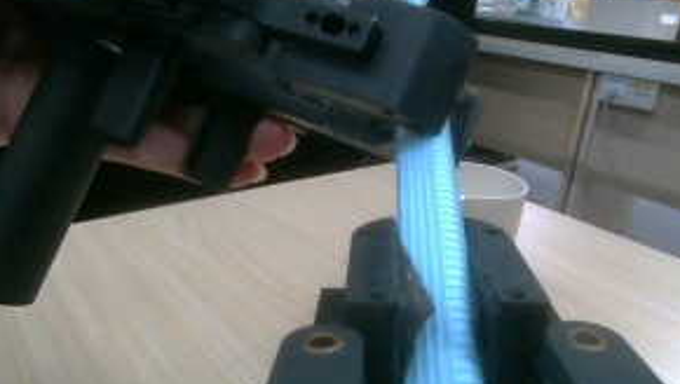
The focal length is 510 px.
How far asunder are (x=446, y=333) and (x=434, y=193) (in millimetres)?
27

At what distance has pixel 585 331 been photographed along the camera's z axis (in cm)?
6.7

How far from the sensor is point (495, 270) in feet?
0.250

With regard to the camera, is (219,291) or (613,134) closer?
(219,291)

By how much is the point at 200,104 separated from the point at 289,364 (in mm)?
143

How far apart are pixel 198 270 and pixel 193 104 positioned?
0.757ft

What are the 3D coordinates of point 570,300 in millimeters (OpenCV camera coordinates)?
(169, 80, 357)

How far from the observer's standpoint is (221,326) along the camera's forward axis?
1.074 ft

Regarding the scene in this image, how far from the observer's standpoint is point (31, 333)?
0.323 meters

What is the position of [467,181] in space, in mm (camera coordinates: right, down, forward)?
(92, -7, 363)

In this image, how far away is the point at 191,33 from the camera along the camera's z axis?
12.8cm

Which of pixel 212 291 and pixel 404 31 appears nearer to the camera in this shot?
pixel 404 31

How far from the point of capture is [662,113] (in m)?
1.393

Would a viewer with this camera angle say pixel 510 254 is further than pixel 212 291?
No

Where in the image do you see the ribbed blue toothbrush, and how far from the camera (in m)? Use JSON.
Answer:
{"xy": [446, 333], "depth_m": 0.072}

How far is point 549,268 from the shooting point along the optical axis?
40.0cm

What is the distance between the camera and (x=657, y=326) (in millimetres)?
328

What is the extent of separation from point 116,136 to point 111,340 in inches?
8.46
